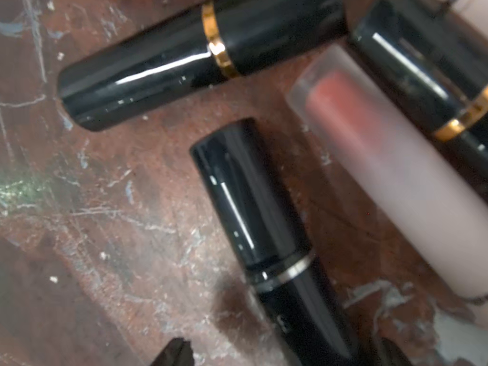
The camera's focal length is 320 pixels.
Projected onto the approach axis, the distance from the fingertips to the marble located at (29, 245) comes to 3 cm.
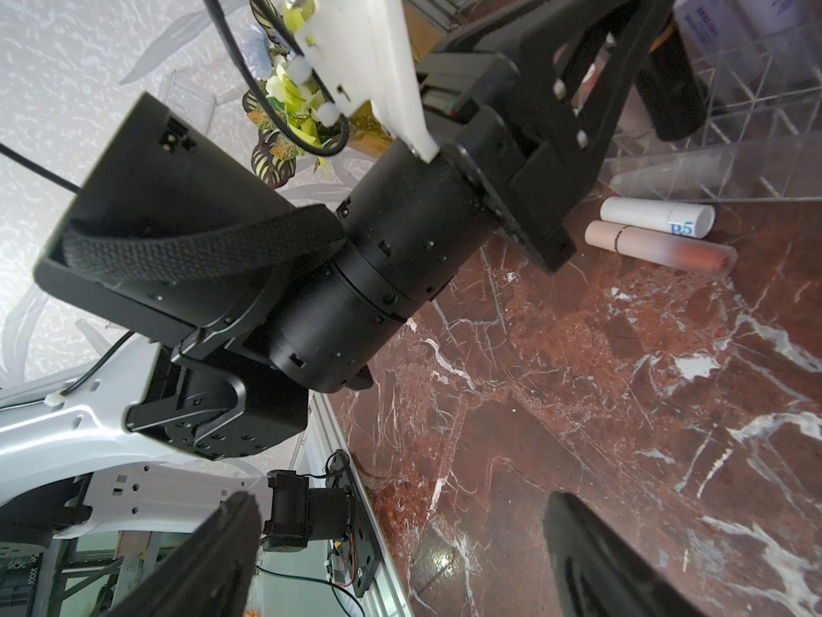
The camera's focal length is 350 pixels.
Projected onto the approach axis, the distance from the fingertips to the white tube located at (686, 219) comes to 16 cm.
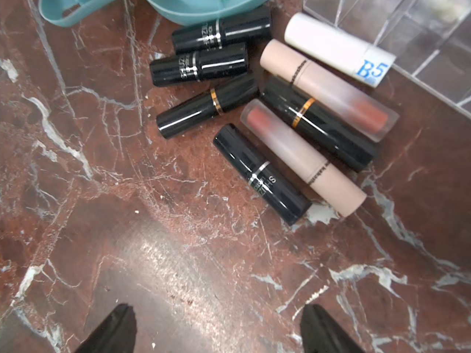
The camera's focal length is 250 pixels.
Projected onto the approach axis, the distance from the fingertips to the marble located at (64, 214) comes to 13 cm.
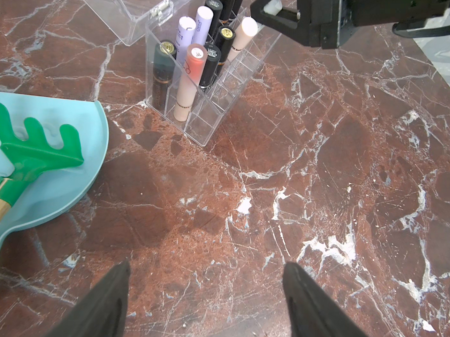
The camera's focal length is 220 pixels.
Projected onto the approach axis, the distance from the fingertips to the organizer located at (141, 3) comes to 32 cm.
